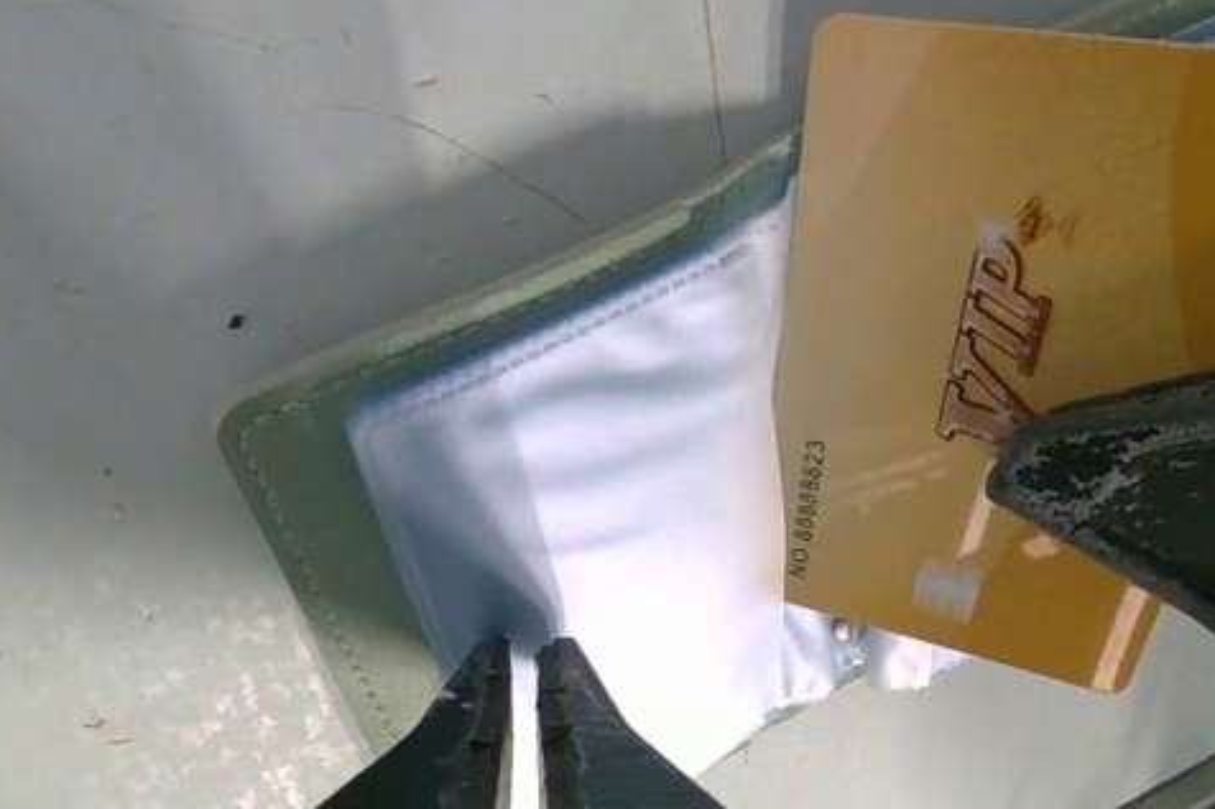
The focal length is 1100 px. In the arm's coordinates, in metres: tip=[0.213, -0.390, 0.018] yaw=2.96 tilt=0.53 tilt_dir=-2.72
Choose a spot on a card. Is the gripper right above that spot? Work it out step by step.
Card: pixel (1068, 192)
Where the gripper would land: (492, 628)
Offset right in the image ≈ 0.059 m
Offset up in the image ≈ 0.062 m
Image right, in the arm's axes = (cos(yaw), sin(yaw)) = (cos(2.96), sin(2.96)) = (-0.984, 0.181)
Image up, in the arm's axes = (-sin(yaw), cos(yaw)) = (-0.181, -0.984)
Move = offset right * image right + offset up * image up = 0.059 * (-0.984, 0.181) + 0.062 * (-0.181, -0.984) = (-0.069, -0.050) m
New position = tip + move = (0.213, -0.390) + (-0.069, -0.050) = (0.144, -0.440) m
Distance to move = sqrt((-0.069)^2 + (-0.050)^2) = 0.085 m
Lined up (within 0.02 m)? 0.085 >= 0.02, so no
